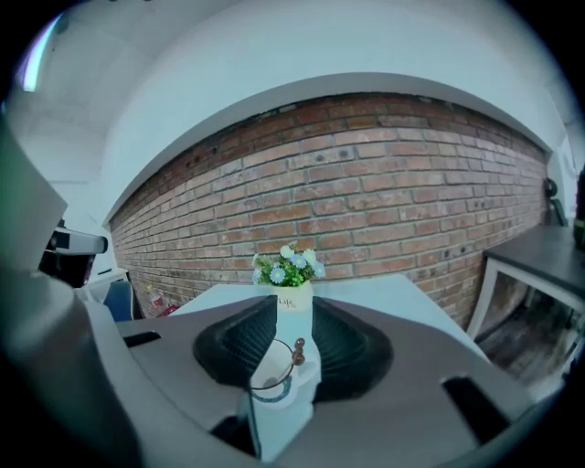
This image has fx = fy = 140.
1. From this vantage point, how far off is the spot at (338, 293)?
(A) 87 centimeters
(B) 41 centimeters
(C) 19 centimeters
B
2. Report the point-to-point distance between the spot at (167, 277) and the spot at (212, 278).
(A) 47 centimeters
(B) 27 centimeters
(C) 84 centimeters
(D) 150 centimeters
A
3. Tell me the distance between the spot at (234, 200) and the spot at (338, 293).
(A) 90 centimeters
(B) 52 centimeters
B
4. Nearer to camera: the spot at (212, 278), or the spot at (308, 224)?
(A) the spot at (212, 278)
(B) the spot at (308, 224)
B
5. What is the range offset of the spot at (167, 277) behind the spot at (330, 192)?
(A) 44 centimeters
(B) 27 centimeters
B
6. How much distance separates the camera from the spot at (234, 200)?
(A) 53 centimeters
(B) 75 centimeters
(C) 27 centimeters
(D) 38 centimeters
A
7. What distance is the spot at (308, 233) from the camera at?
(A) 71 centimeters
(B) 48 centimeters
(C) 103 centimeters
B
8. How far is the spot at (330, 192) located from the spot at (308, 233)?
(A) 16 centimeters
(B) 8 centimeters
(C) 4 centimeters
(D) 2 centimeters
A
